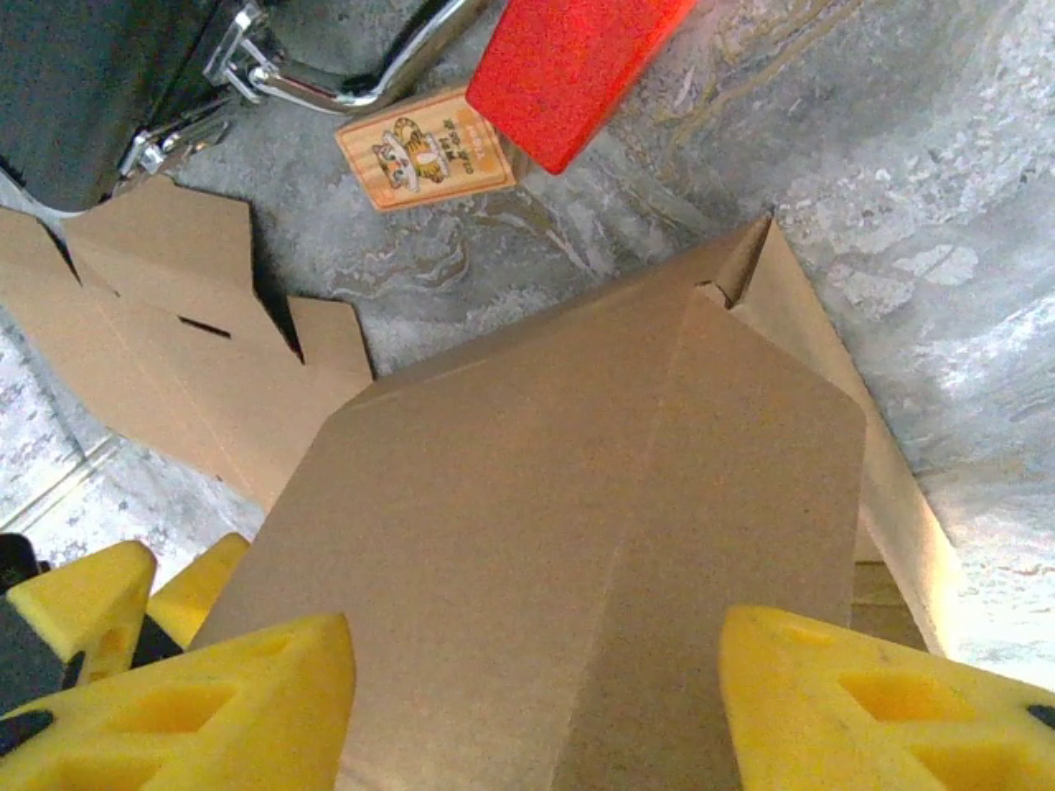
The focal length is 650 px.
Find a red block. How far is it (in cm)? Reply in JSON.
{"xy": [562, 61], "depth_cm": 13.5}
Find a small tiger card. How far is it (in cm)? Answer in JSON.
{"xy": [431, 149], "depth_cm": 18.7}
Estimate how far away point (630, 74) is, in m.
0.133
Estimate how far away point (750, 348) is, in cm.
14.6
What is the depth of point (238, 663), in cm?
7.5
